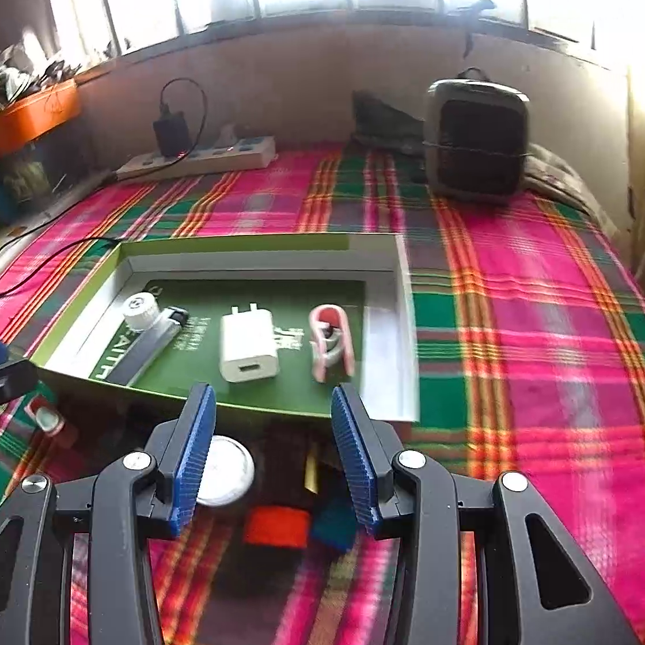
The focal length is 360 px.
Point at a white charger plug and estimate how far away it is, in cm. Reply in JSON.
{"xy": [248, 342], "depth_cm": 20.9}
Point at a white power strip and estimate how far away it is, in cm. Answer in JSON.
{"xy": [251, 152], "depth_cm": 46.4}
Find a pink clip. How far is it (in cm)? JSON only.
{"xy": [328, 313], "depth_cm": 22.3}
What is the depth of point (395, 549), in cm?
12.8
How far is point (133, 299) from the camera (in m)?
0.26
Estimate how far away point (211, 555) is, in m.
0.14
